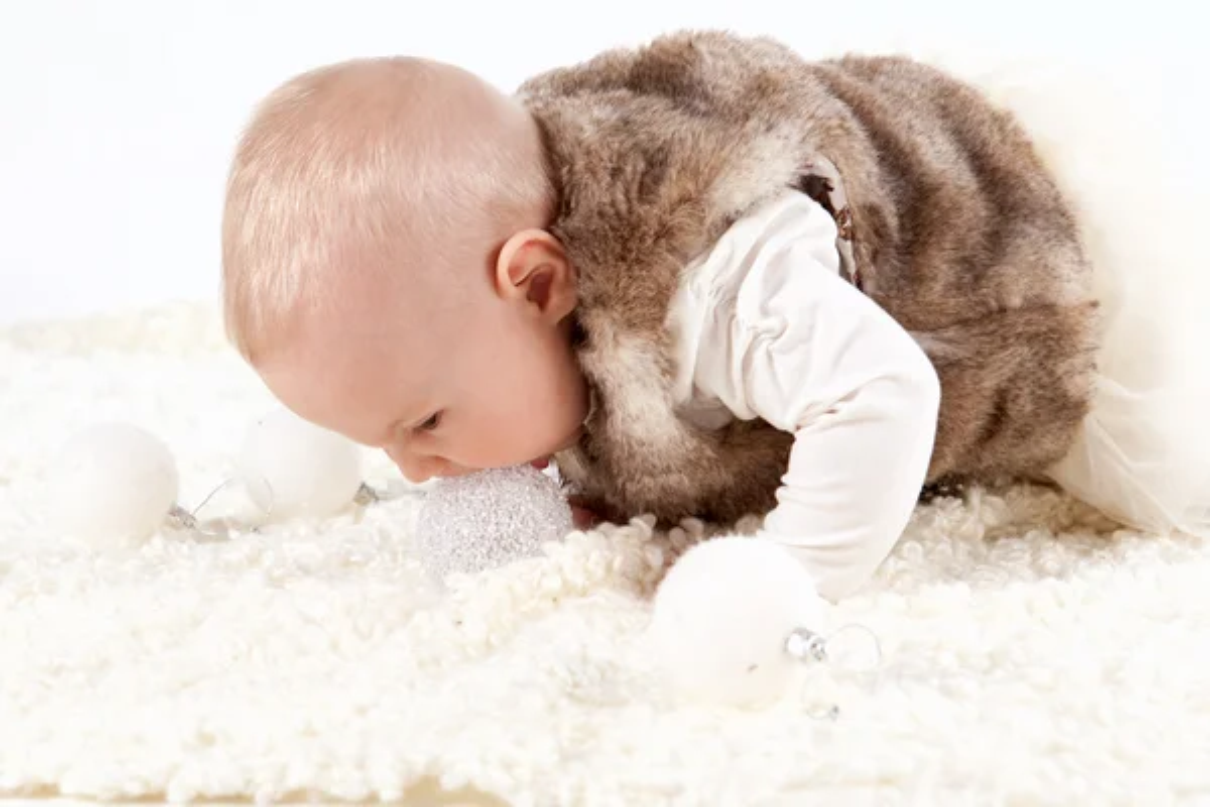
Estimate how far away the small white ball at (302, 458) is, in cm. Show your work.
Edges: (240, 465), (361, 465)
True span ~ 5.4 cm
Span in the image = 361 - 240 = 121 px
Focal length ~ 3070 px
Distance from the camera = focal length * true span / span in the image = 3070 * 5.4 / 121 = 137.0 cm
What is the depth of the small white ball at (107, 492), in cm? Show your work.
Edges: (51, 484), (178, 484)
True span ~ 5.5 cm
Span in the image = 178 - 51 = 127 px
Distance from the camera = focal length * true span / span in the image = 3070 * 5.5 / 127 = 133.0 cm
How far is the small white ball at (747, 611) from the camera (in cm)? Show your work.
Edges: (651, 621), (824, 621)
True span ~ 6.1 cm
Span in the image = 824 - 651 = 173 px
Distance from the camera = focal length * true span / span in the image = 3070 * 6.1 / 173 = 108.2 cm
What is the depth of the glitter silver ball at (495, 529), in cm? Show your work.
Edges: (416, 542), (570, 508)
True span ~ 6.4 cm
Span in the image = sqrt((570 - 416)**2 + (542 - 508)**2) = 158 px
Distance from the camera = focal length * true span / span in the image = 3070 * 6.4 / 158 = 124.4 cm
